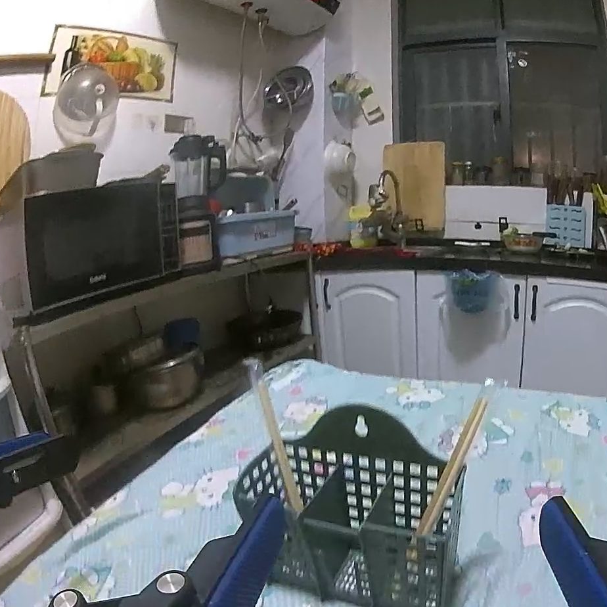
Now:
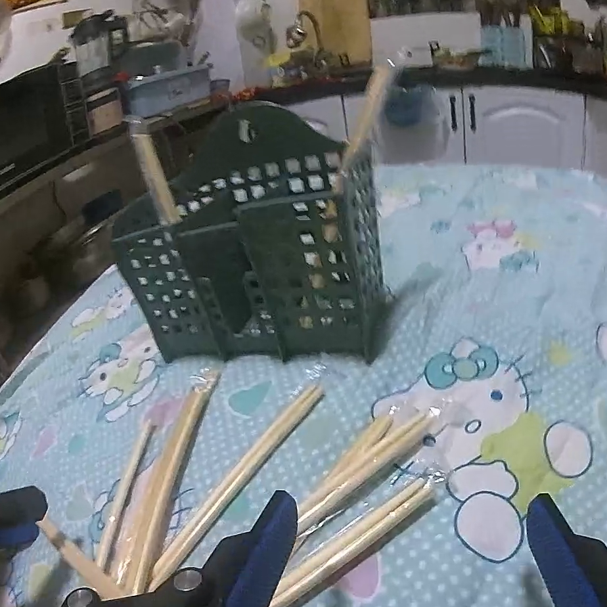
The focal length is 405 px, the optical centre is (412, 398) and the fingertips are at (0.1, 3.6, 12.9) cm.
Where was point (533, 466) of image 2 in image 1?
out of view
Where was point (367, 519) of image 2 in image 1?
out of view
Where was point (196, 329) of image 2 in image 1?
[301, 573]
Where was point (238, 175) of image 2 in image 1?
[349, 456]
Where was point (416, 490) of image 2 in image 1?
out of view
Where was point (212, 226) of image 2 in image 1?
[333, 525]
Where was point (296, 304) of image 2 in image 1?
[390, 576]
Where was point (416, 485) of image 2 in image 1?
out of view
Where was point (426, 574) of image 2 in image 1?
out of view
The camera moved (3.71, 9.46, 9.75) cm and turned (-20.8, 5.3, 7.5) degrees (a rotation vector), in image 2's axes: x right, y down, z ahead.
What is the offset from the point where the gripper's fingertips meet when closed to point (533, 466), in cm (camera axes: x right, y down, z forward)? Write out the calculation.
Same point in image 1: out of view, so can't triangulate
Depth by eye ≈ 18.4 cm
Right of the camera ≈ 5.8 cm
Down from the camera ≈ 3.2 cm
From the fingertips = (right, down, depth) − fingertips = (5.8, 3.2, 18.4) − (0.1, 3.6, 12.9) = (5.7, -0.4, 5.5) cm
If I closed now, would that point be between the fingertips? no
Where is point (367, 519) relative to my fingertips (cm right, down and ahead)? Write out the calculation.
Same point in image 1: out of view, so can't triangulate
Depth by eye ≈ 16.2 cm
Right of the camera ≈ -1.9 cm
Down from the camera ≈ 5.0 cm
From the fingertips = (right, down, depth) − fingertips = (-1.9, 5.0, 16.2) − (0.1, 3.6, 12.9) = (-2.0, 1.4, 3.3) cm
If I closed now, would that point be between the fingertips? no
